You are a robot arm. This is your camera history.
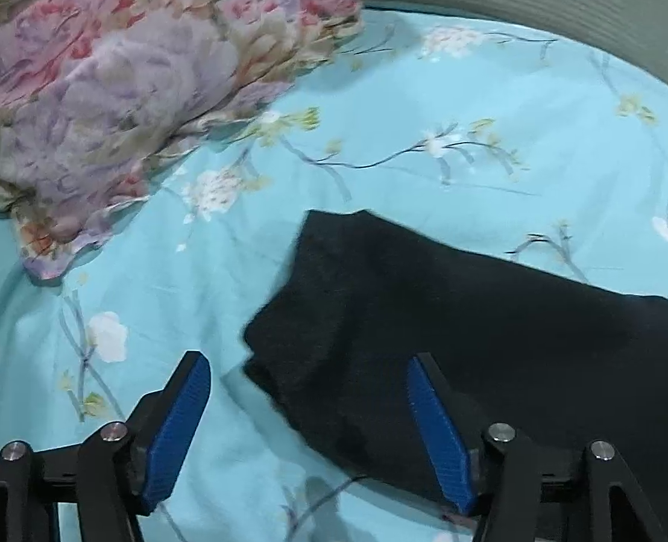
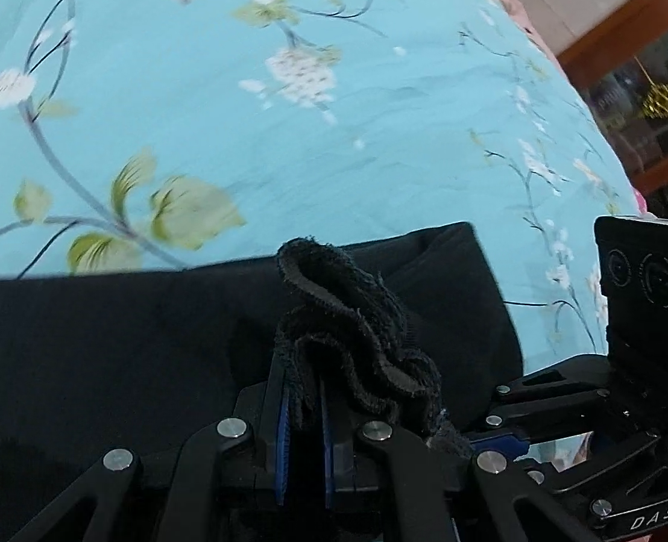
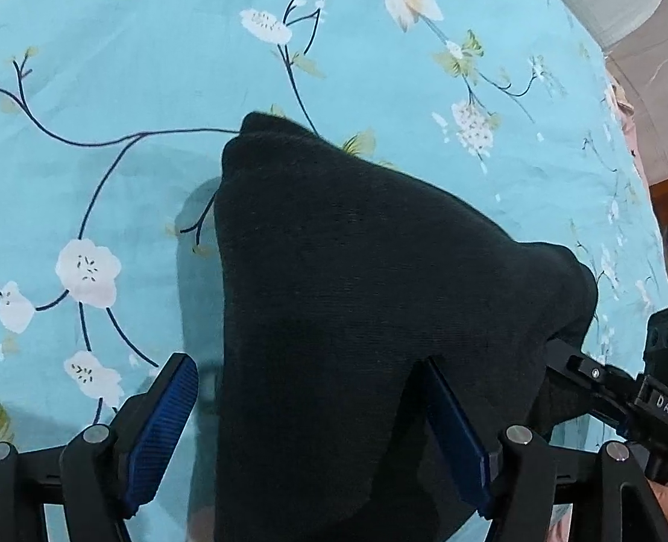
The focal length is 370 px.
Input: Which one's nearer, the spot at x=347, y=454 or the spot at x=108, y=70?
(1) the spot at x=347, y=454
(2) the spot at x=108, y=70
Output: (1) the spot at x=347, y=454
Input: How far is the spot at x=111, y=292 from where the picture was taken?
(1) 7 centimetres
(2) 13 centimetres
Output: (2) 13 centimetres
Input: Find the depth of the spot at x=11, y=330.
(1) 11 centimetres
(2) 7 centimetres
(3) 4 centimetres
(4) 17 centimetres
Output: (1) 11 centimetres
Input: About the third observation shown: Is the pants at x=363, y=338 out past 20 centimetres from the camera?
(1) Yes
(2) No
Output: (2) No
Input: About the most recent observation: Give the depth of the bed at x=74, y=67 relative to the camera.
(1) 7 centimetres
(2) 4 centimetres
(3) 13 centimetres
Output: (3) 13 centimetres
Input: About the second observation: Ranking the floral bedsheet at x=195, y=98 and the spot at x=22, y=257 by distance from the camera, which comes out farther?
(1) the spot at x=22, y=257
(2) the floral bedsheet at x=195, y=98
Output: (2) the floral bedsheet at x=195, y=98
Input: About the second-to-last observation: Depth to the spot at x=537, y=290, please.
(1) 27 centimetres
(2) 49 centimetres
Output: (1) 27 centimetres
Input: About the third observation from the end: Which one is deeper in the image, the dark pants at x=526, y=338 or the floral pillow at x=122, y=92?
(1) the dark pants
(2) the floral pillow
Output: (2) the floral pillow
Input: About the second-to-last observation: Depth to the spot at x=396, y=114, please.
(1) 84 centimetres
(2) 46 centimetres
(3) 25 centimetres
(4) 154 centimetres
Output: (3) 25 centimetres
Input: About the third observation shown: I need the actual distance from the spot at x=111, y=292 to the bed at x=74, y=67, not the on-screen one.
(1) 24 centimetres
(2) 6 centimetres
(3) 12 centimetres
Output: (3) 12 centimetres
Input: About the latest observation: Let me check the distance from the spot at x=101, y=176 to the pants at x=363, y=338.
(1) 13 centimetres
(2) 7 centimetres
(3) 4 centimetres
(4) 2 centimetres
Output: (1) 13 centimetres
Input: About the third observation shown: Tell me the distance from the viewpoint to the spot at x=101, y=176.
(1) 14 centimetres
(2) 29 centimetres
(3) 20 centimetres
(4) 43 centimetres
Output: (1) 14 centimetres
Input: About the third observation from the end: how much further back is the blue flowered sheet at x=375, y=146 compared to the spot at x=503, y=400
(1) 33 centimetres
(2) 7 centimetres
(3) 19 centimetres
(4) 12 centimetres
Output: (4) 12 centimetres
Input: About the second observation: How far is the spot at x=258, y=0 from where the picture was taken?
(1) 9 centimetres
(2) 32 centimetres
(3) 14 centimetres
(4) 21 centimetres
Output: (4) 21 centimetres
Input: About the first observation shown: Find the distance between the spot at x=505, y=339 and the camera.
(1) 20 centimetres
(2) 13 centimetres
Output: (1) 20 centimetres
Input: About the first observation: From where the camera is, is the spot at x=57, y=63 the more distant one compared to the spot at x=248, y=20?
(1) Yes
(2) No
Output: (2) No
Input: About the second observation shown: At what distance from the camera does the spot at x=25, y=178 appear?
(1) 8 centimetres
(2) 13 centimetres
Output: (2) 13 centimetres
